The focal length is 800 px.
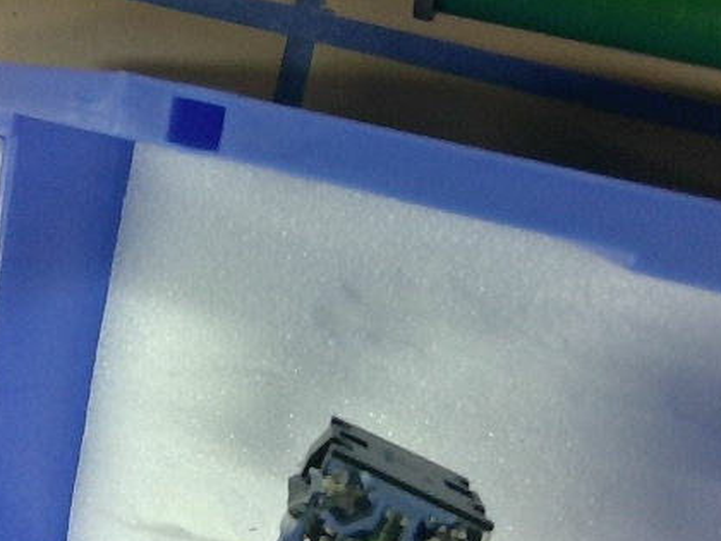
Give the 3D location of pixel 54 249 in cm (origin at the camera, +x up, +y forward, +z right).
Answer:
(0.7, 24.8, -9.8)

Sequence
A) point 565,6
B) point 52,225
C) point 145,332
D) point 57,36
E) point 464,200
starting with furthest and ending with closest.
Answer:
point 57,36 > point 145,332 > point 52,225 > point 565,6 > point 464,200

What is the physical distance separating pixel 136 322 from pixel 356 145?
15.1 centimetres

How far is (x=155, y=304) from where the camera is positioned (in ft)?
0.876

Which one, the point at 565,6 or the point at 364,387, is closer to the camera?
the point at 565,6

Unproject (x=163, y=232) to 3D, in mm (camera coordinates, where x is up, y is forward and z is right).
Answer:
(13, 264, -66)

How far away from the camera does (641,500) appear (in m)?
0.253

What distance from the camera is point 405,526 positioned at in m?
0.139

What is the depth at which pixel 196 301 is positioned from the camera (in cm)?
26.5

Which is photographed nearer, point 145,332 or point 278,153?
point 278,153

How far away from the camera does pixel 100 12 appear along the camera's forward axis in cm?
28.7

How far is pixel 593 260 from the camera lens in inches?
9.77

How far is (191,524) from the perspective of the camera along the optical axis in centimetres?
27.3

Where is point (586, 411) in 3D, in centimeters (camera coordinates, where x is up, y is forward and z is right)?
(-4.4, 25.3, 7.0)

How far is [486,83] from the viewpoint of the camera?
0.275 m

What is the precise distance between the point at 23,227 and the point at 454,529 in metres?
0.165

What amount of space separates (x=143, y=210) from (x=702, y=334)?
18.0cm

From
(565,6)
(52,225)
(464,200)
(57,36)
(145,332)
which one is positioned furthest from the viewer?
(57,36)

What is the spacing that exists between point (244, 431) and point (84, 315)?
0.222ft

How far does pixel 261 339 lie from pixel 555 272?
0.096 metres

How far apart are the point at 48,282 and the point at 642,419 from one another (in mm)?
192

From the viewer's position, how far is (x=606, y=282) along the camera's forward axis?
0.248 m

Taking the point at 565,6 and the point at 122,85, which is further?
the point at 565,6
